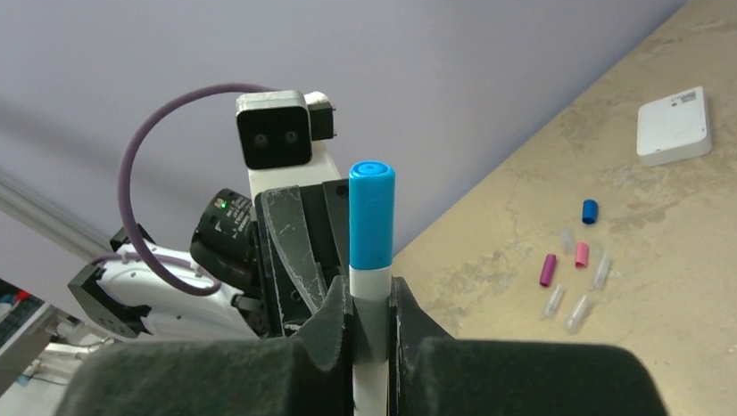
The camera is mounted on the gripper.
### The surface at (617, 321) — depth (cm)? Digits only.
38.0

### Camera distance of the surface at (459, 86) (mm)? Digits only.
656

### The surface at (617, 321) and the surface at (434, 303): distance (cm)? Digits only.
25.8

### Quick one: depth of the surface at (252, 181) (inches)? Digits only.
9.3

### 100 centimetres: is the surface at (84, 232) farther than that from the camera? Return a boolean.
false

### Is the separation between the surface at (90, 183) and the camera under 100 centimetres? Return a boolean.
true

